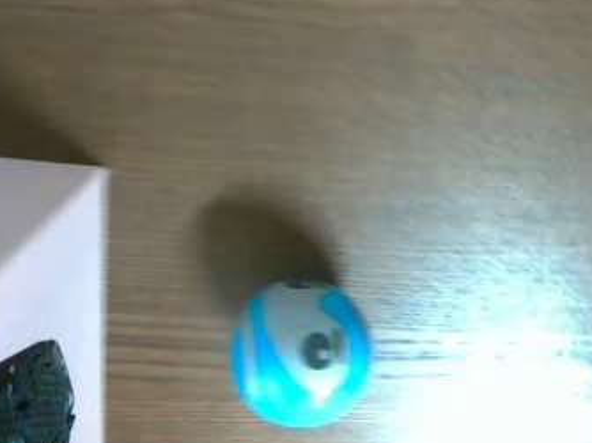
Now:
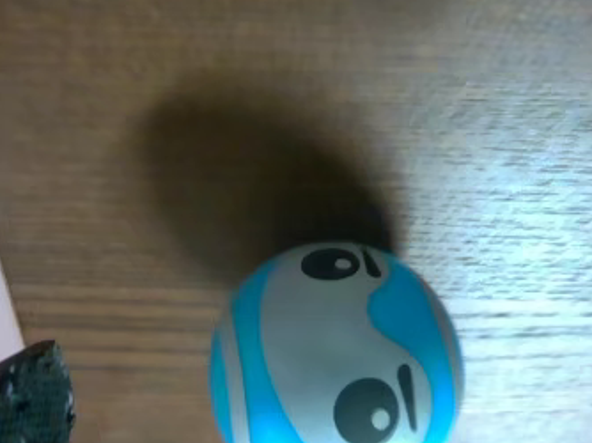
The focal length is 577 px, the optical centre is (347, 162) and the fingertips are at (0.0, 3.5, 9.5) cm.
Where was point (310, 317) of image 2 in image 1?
[287, 306]
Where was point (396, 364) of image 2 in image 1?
[332, 327]
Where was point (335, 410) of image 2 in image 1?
[298, 349]
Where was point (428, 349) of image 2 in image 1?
[350, 324]
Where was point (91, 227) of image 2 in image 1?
[161, 274]
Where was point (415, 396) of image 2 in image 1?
[342, 343]
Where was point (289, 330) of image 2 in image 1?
[277, 312]
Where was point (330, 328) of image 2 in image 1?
[297, 311]
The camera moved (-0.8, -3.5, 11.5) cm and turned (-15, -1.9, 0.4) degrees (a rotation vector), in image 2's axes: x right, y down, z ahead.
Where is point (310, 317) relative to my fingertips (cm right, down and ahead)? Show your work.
Same point in image 1: (287, 306)
Lens distortion: small
Corrected for the turn = (287, 306) rotated by (15, 1.9, -0.4) degrees = (308, 152)
Shift in y = 152 − 317 = -165 px
Pixels from centre = 152 − 162 = -10 px
Depth = (focal length × move down − pixels from centre × move ahead) / shift = (577 × (-3.5) − (-10) × 11.5) / (-165) = (-2019.5 − (-115)) / (-165) = -1904.5 / (-165) = 11.5 cm
Right of the camera = (x − centre x) × depth / focal length = (310 − 347) × 11.5 / 577 = -0.7 cm
Down from the camera = (y − centre y) × depth / focal length = (317 − 162) × 11.5 / 577 = 3.1 cm
From the fingertips = (right, down, depth) − fingertips = (-0.7, 3.1, 11.5) − (0.0, 3.5, 9.5) = (-0.7, -0.4, 2.0) cm
Between the fingers? no
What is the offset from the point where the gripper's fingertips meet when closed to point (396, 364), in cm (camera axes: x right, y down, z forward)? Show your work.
Same point in image 1: (332, 327)
Lens distortion: small
Corrected for the turn = (332, 327) rotated by (15, 1.9, -0.4) degrees = (352, 172)
Shift in y = 172 − 364 = -192 px
Pixels from centre = 172 − 162 = 10 px
Depth = (focal length × move down − pixels from centre × move ahead) / shift = (577 × (-3.5) − 10 × 11.5) / (-192) = (-2019.5 − 115) / (-192) = -2134.5 / (-192) = 11.1 cm
Right of the camera = (x − centre x) × depth / focal length = (396 − 347) × 11.1 / 577 = 0.9 cm
Down from the camera = (y − centre y) × depth / focal length = (364 − 162) × 11.1 / 577 = 3.9 cm
From the fingertips = (right, down, depth) − fingertips = (0.9, 3.9, 11.1) − (0.0, 3.5, 9.5) = (0.9, 0.4, 1.6) cm
Between the fingers? maybe
